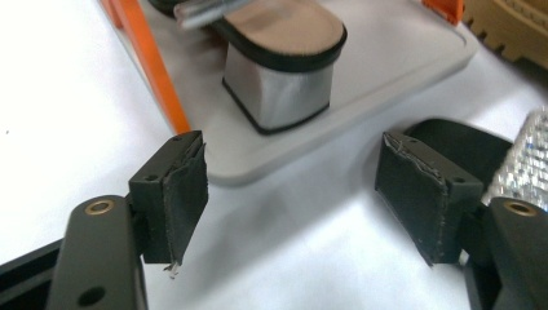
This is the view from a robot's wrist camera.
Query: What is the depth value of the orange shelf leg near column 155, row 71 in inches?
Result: 5.1
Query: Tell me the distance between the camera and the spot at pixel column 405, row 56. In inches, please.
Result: 8.1
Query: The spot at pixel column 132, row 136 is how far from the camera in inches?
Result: 6.2
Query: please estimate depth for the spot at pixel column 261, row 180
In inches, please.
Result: 6.0
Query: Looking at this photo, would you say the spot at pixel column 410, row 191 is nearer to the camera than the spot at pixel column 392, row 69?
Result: yes
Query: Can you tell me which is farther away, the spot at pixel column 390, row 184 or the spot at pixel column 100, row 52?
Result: spot at pixel column 100, row 52
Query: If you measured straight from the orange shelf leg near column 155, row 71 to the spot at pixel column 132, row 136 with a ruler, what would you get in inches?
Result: 1.9
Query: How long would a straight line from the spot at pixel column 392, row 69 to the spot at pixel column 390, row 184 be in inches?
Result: 5.0
